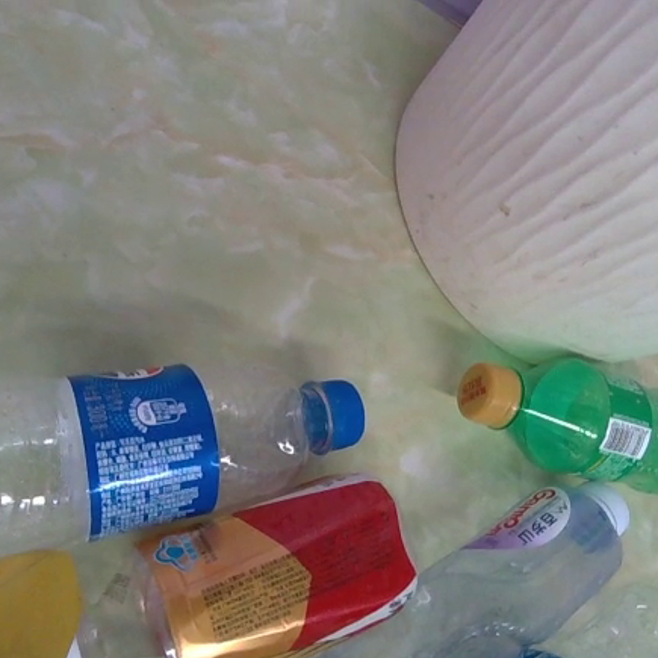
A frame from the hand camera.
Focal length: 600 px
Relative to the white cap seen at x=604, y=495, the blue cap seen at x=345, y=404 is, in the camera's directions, 5 inches left, 2 inches up and 2 inches back.
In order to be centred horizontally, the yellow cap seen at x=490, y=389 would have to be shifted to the left.
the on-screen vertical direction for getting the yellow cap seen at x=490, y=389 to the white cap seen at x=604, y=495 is down
